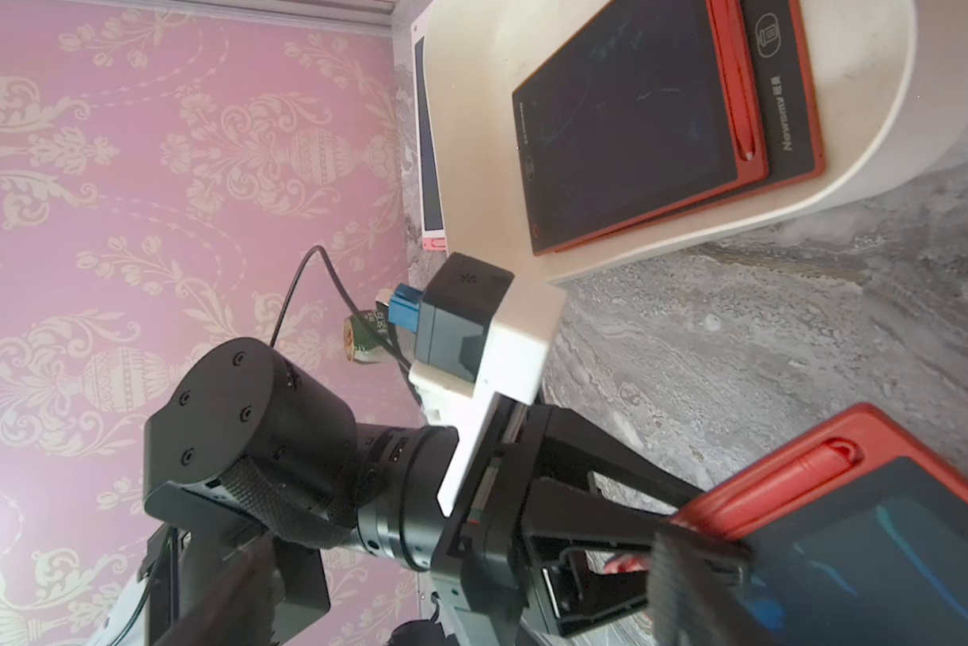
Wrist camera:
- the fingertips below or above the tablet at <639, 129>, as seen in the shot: below
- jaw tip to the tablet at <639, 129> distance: 31.5 cm
